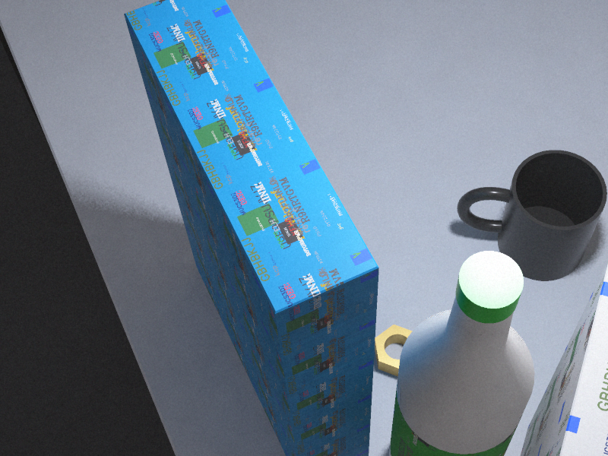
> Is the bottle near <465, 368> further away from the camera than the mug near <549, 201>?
No
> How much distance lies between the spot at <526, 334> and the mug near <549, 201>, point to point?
11.4 cm
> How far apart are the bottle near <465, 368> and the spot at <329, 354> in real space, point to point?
7.1 cm
